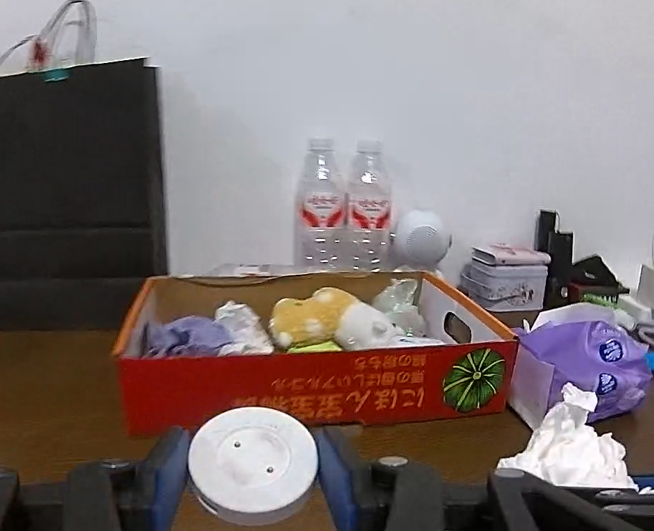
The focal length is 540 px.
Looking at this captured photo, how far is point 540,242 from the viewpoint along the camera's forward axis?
0.799 m

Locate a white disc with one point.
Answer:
(253,464)

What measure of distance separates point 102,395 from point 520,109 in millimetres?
699

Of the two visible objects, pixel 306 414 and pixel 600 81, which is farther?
pixel 600 81

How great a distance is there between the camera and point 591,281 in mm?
784

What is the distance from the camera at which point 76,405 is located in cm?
42.5

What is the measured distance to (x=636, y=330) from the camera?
652 millimetres

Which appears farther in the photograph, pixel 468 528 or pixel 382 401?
pixel 382 401

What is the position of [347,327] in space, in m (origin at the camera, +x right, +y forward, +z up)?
(0.021, 0.543, -0.063)

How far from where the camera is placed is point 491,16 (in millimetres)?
723

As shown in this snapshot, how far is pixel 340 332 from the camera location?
1.793 feet

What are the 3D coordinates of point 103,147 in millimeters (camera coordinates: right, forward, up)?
(-256, 574, 142)

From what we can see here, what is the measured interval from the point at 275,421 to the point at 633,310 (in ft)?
2.367

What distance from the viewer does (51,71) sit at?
553 millimetres

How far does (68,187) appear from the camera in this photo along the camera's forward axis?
57.7 cm

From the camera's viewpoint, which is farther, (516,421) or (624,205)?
(624,205)

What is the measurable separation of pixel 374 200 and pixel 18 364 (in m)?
0.482

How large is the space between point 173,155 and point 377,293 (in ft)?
1.096
